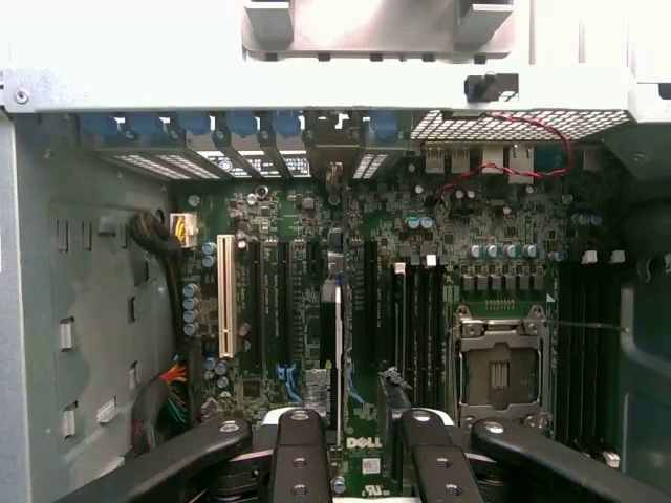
<question>How far back from the lens is the spot at pixel 489,327?</question>
<answer>roughly 0.299 m</answer>
<question>depth from camera for the spot at pixel 31,38</question>
<answer>roughly 0.300 m</answer>
<question>What's the range from the camera to the spot at pixel 320,268?</question>
<answer>roughly 0.296 m</answer>
<question>Find the depth of the spot at pixel 43,235.</question>
<answer>roughly 0.164 m</answer>
<question>From this vantage point, how far off is the spot at pixel 22,133?</question>
<answer>roughly 0.153 m</answer>
<question>Estimate the camera's range to the spot at pixel 346,15.</question>
<answer>roughly 0.308 m</answer>
<question>How far from the camera would you say the spot at pixel 281,329 is?</question>
<answer>roughly 0.299 m</answer>
<question>How far does the spot at pixel 22,133 sit from the spot at pixel 489,327?</question>
<answer>roughly 0.288 m</answer>
